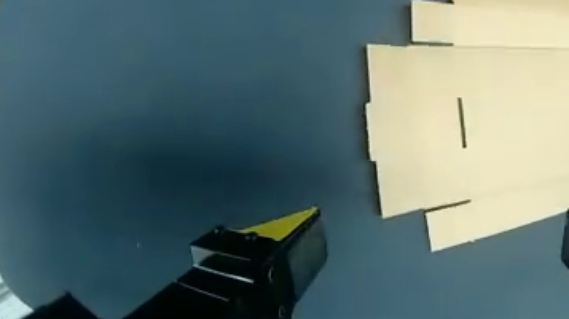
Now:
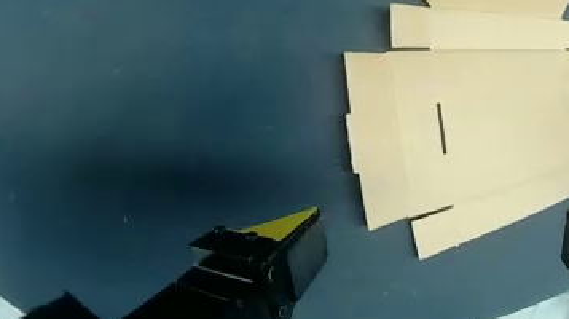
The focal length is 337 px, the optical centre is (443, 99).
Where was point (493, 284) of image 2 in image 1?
[497, 317]
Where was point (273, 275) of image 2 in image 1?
on the gripper
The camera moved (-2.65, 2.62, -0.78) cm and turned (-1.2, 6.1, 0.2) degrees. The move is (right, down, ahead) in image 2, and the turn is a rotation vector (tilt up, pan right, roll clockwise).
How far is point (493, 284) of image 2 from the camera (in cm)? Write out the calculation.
Match in image 1: (497, 317)
Lens distortion: too large to triangulate
Depth by eye ~ 30.6 cm
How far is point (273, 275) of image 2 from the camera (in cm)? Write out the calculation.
Match in image 1: it moves with the camera, so can't triangulate
Depth by eye ~ 7.3 cm
